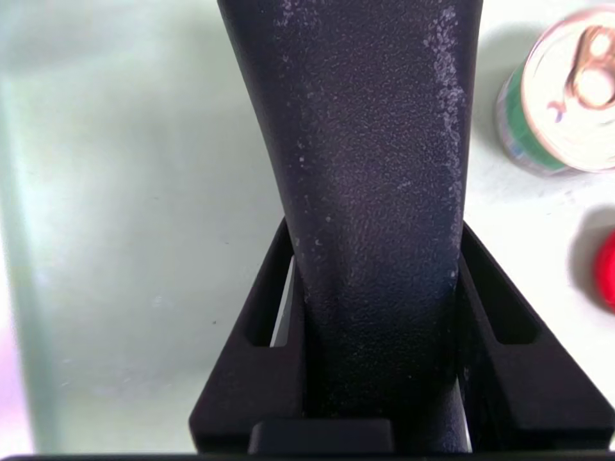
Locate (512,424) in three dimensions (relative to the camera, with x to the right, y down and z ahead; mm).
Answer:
(32, 30, 61)

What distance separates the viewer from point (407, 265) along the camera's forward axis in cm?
8.2

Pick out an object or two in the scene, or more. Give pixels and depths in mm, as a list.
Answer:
- long black case [370,160]: 75 mm

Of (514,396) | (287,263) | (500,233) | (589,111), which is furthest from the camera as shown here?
(500,233)

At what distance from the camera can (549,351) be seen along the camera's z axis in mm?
71

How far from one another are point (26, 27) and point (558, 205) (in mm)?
277

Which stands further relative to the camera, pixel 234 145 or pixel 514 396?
pixel 234 145

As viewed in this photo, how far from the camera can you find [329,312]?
3.42 inches

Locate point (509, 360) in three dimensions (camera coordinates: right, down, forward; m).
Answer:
(0.036, 0.023, 0.070)

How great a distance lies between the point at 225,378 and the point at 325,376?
0.027 metres

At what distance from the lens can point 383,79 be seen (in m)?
0.069

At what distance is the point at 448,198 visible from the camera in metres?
0.078

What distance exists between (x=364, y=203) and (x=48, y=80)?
206 millimetres

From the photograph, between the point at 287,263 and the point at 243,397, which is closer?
the point at 243,397

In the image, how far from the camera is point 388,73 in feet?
0.227

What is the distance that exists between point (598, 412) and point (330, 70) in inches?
2.74

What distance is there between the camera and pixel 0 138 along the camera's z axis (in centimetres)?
21.5

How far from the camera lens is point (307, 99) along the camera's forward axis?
0.071m
